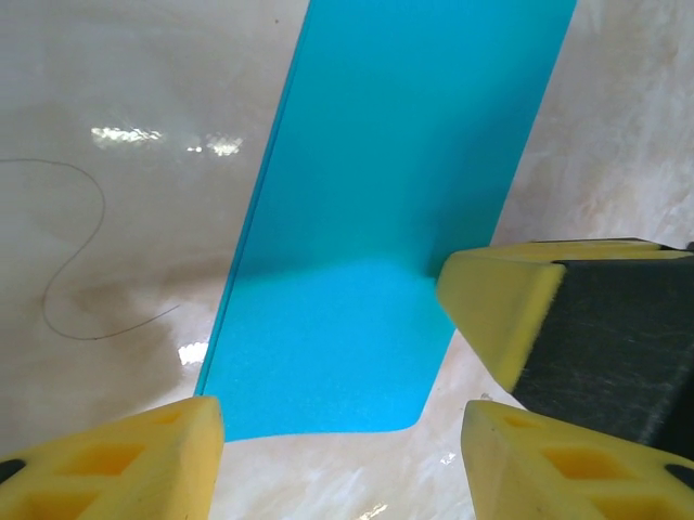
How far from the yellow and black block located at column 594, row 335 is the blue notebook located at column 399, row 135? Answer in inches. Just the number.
2.7
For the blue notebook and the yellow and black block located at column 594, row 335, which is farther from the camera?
blue notebook
